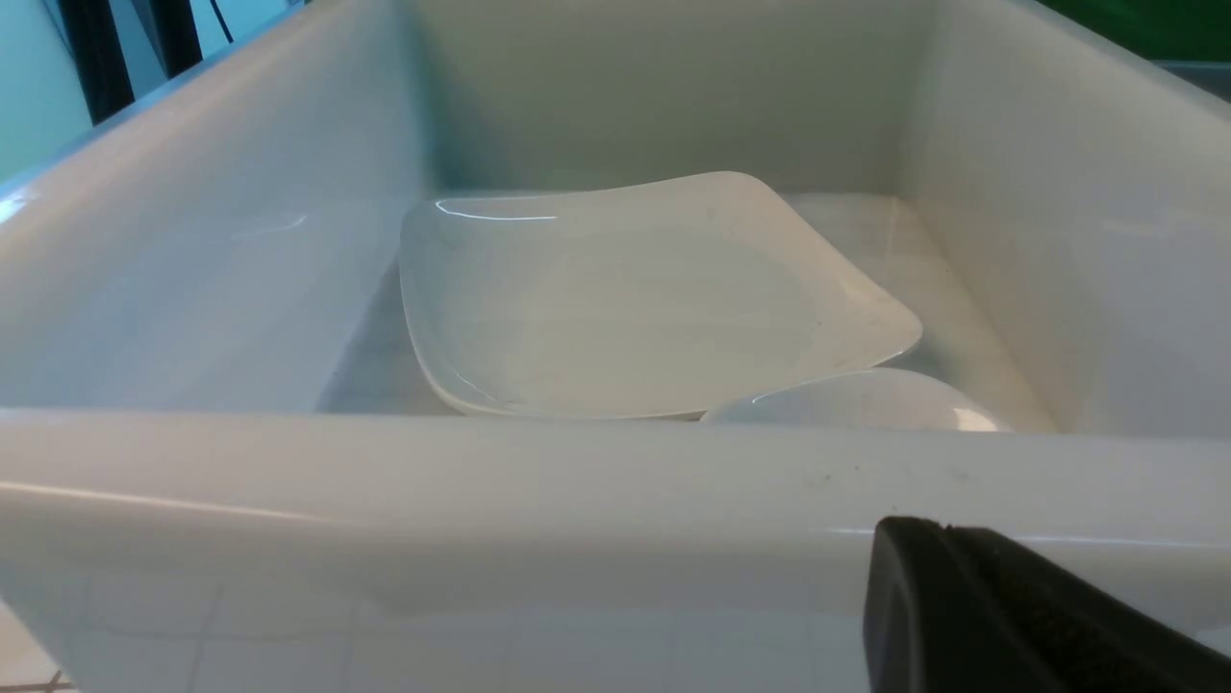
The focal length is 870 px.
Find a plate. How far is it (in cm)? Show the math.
Pixel: (639, 301)
Edge pixels: (408, 325), (870, 279)
Apparent span = sqrt((870 - 408)^2 + (325 - 279)^2) = 464 px
Physical span ≈ 24.8 cm
Depth = focal length * physical span / apparent span = 870 * 24.8 / 464 = 46.5 cm
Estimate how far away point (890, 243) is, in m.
0.54
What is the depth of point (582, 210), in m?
0.55
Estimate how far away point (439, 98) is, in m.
0.55
